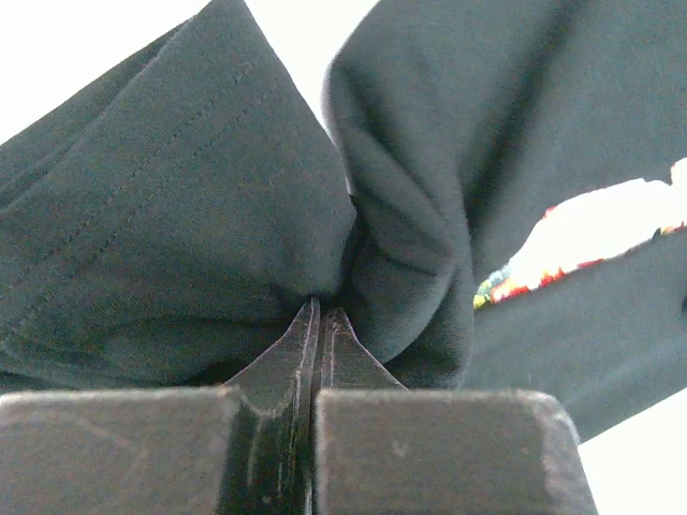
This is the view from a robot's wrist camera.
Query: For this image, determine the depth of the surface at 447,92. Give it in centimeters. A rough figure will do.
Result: 13 centimeters.
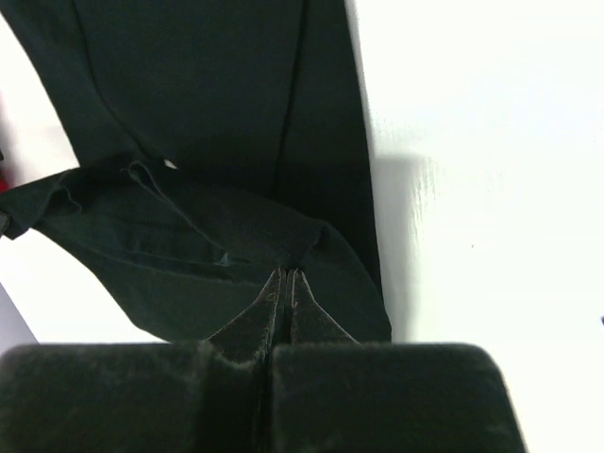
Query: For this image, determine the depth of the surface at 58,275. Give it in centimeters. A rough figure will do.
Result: 48 centimeters.
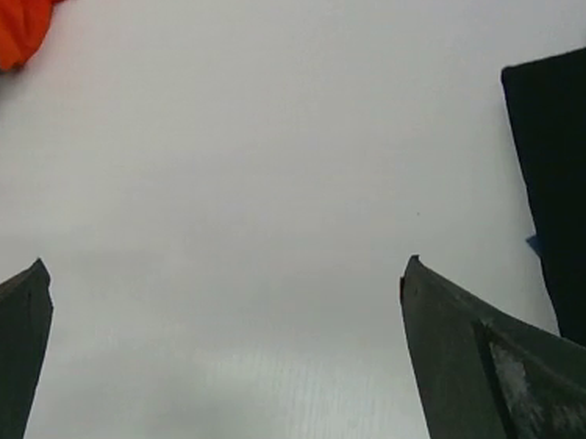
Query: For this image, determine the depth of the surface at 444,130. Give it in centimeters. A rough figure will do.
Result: 41 centimeters.
